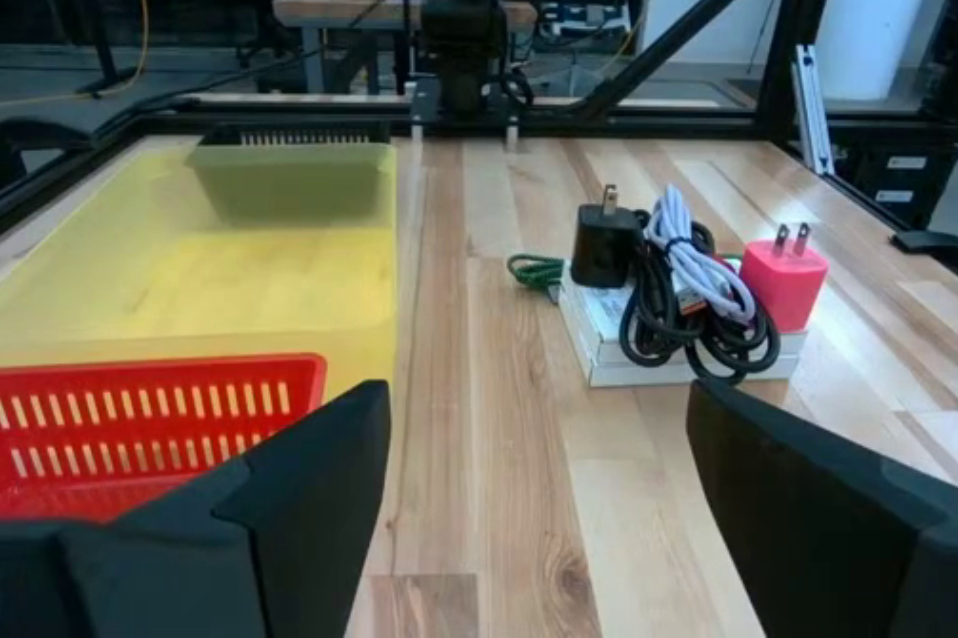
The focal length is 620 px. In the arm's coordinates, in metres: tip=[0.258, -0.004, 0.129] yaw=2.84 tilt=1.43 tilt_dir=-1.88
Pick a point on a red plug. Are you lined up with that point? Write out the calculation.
Red plug: at (781, 273)
Where the gripper would land if lowered straight down: below the image
Error right in the image ≈ 0.137 m
Error up in the image ≈ 0.189 m
Image right, in the arm's axes = (cos(yaw), sin(yaw)) = (cos(2.84), sin(2.84)) = (-0.955, 0.297)
Image up, in the arm's axes = (-sin(yaw), cos(yaw)) = (-0.297, -0.955)
Move = error right * image right + error up * image up = 0.137 * (-0.955, 0.297) + 0.189 * (-0.297, -0.955) = (-0.187, -0.140) m
New position = tip + move = (0.258, -0.004) + (-0.187, -0.140) = (0.071, -0.144) m
Distance to move = sqrt((-0.187)^2 + (-0.140)^2) = 0.234 m
Lined up (within 0.02 m)? 0.234 >= 0.02, so no
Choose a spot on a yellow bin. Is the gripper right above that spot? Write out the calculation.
Yellow bin: at (219, 258)
Where the gripper would land if lowered straight down: below the image
Error right in the image ≈ -0.207 m
Error up in the image ≈ 0.328 m
Image right, in the arm's axes = (cos(yaw), sin(yaw)) = (cos(2.84), sin(2.84)) = (-0.955, 0.297)
Image up, in the arm's axes = (-sin(yaw), cos(yaw)) = (-0.297, -0.955)
Move = error right * image right + error up * image up = -0.207 * (-0.955, 0.297) + 0.328 * (-0.297, -0.955) = (0.100, -0.375) m
New position = tip + move = (0.258, -0.004) + (0.100, -0.375) = (0.358, -0.379) m
Distance to move = sqrt(0.100^2 + (-0.375)^2) = 0.388 m
Lined up (within 0.02 m)? 0.388 >= 0.02, so no
